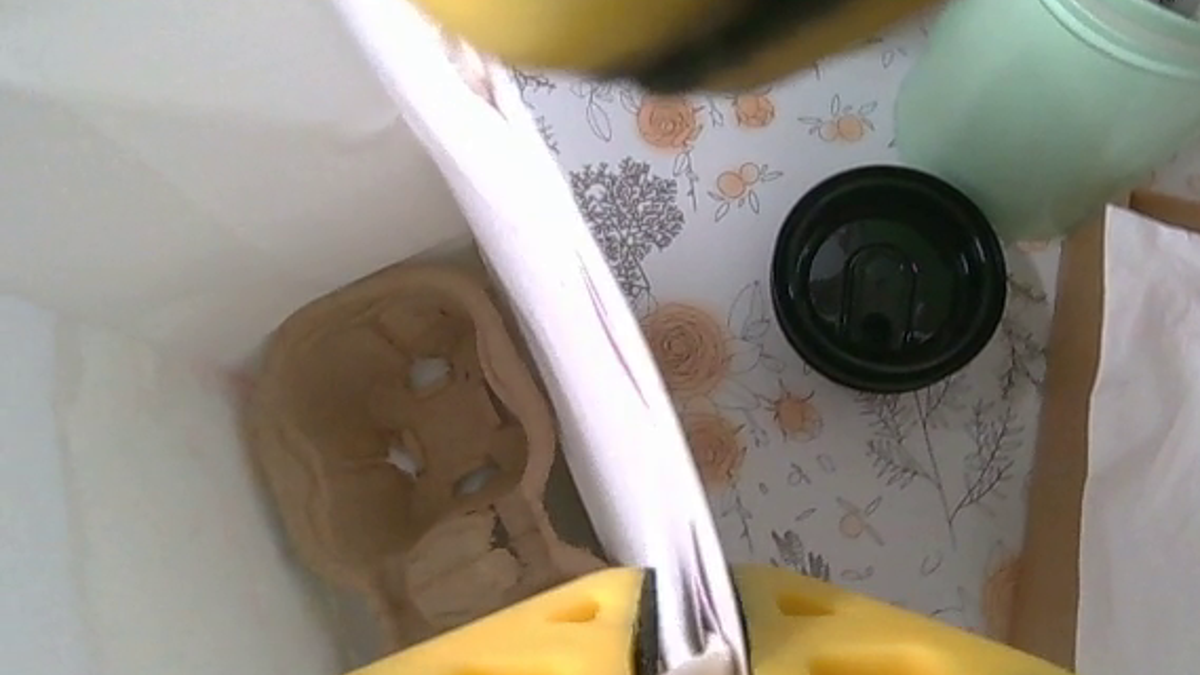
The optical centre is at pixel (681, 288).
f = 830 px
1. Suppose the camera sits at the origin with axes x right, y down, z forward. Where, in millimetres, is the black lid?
(85, -12, 337)
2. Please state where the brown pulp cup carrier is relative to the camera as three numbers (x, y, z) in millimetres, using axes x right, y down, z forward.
(-108, 51, 318)
